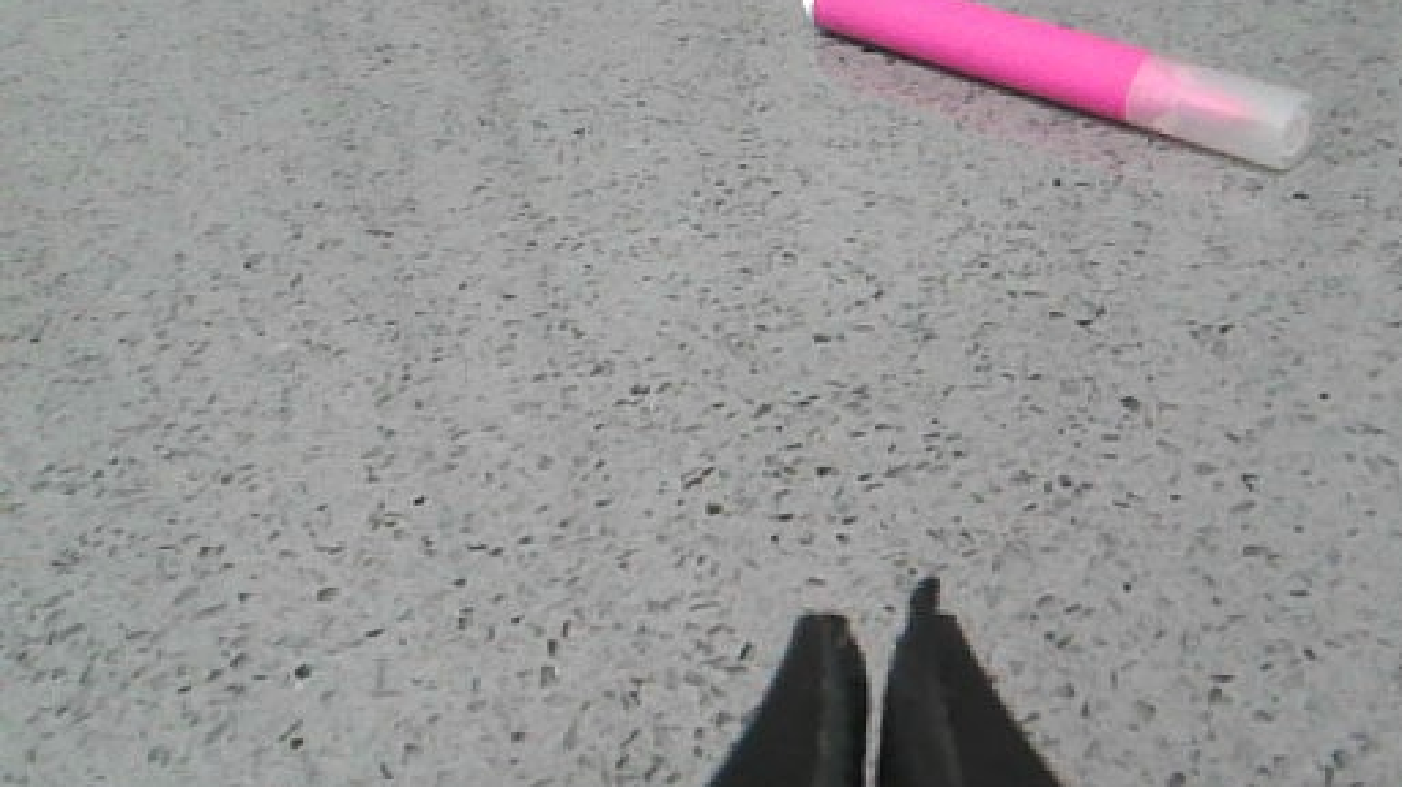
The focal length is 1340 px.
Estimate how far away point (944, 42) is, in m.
0.31
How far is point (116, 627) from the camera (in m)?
0.19
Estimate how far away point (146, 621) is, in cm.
18.8
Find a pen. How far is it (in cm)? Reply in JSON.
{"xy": [1053, 61], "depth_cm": 29.0}
